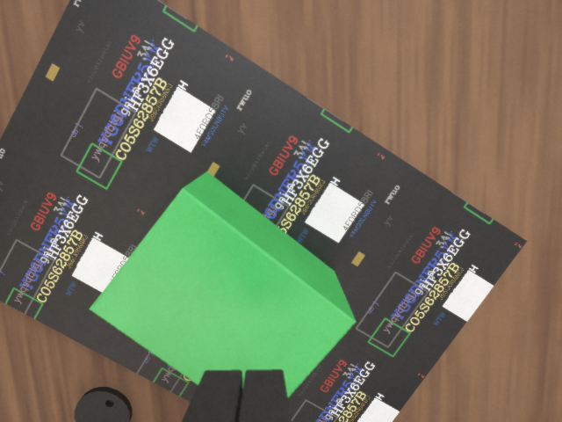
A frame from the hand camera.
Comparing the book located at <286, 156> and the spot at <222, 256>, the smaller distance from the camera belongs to the spot at <222, 256>.
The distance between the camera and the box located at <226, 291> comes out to 13.5 centimeters.
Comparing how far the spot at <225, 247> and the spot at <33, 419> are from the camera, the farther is the spot at <33, 419>.
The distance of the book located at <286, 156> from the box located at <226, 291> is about 6.8 centimeters.
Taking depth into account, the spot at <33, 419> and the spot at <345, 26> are 23.5 centimeters apart.
